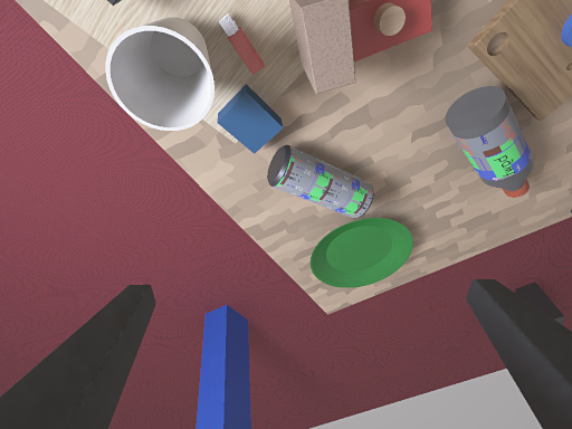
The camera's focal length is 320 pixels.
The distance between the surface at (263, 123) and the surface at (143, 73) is 12.3 centimetres.
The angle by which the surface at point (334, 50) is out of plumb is 90 degrees.
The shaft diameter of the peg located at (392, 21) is 2.3 centimetres.
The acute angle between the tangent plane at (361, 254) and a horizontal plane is 0 degrees.
